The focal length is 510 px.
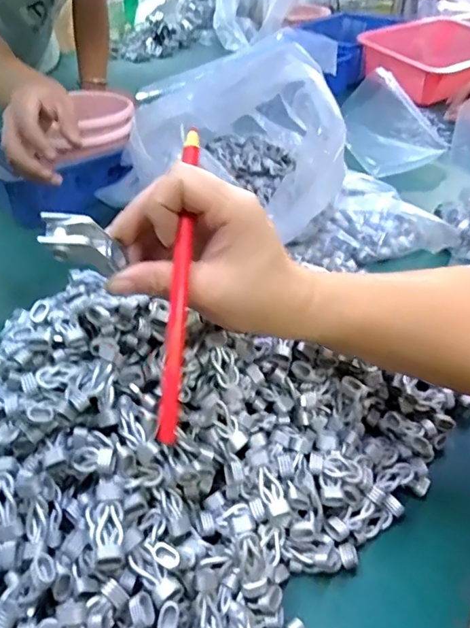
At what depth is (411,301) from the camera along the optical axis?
11.62 inches

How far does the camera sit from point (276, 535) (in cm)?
32.0

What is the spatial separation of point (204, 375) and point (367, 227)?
342mm

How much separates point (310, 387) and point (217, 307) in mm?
123

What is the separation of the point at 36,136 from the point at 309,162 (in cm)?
25.1

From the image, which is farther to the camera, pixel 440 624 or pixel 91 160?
pixel 91 160

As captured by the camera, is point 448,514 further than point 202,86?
No

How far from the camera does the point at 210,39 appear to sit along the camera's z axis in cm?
139.3

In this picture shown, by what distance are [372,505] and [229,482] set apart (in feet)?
0.32

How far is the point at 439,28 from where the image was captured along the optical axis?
3.646ft

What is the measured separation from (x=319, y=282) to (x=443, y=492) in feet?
0.65

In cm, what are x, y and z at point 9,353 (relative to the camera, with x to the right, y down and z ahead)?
(-15.1, 2.6, 34.1)

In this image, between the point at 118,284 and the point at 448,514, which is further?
the point at 448,514

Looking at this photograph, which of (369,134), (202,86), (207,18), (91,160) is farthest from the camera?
(207,18)

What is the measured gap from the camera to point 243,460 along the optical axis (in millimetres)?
329

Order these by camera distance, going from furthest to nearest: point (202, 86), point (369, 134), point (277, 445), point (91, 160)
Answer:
point (369, 134)
point (91, 160)
point (202, 86)
point (277, 445)

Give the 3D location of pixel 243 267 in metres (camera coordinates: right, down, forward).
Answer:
(0.004, -0.024, 0.274)

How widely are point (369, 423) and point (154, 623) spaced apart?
8.32 inches

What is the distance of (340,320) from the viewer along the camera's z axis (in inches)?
11.70

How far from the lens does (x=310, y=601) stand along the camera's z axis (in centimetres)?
30.8

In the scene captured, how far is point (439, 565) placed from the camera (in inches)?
13.02

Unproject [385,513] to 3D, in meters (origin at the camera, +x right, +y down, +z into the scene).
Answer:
(0.101, 0.134, 0.346)

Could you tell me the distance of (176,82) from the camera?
1.05 meters
